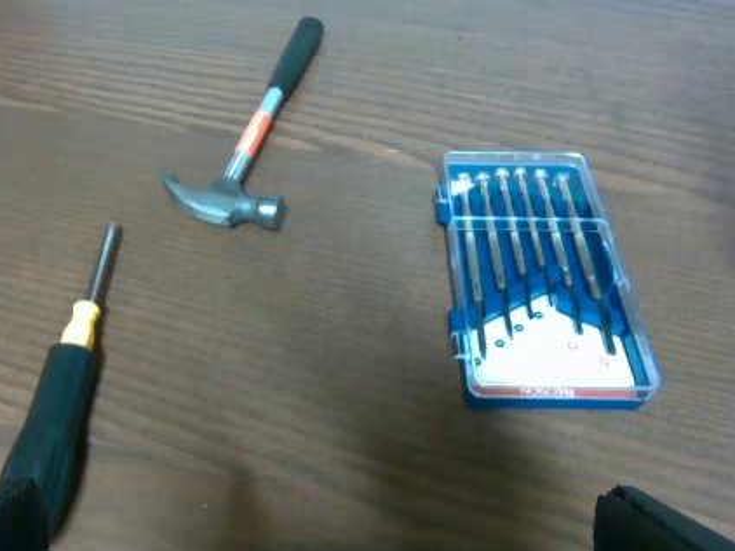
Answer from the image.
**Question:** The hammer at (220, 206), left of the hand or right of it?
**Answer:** left

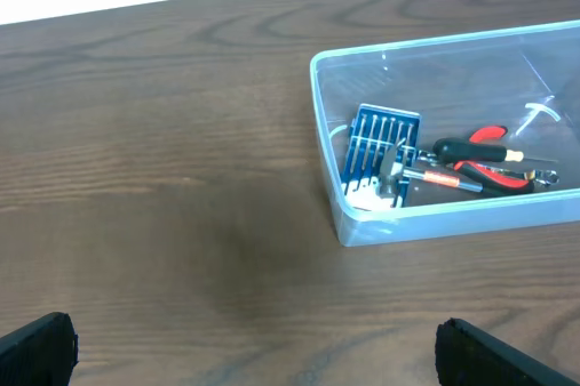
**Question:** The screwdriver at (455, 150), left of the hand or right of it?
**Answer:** right

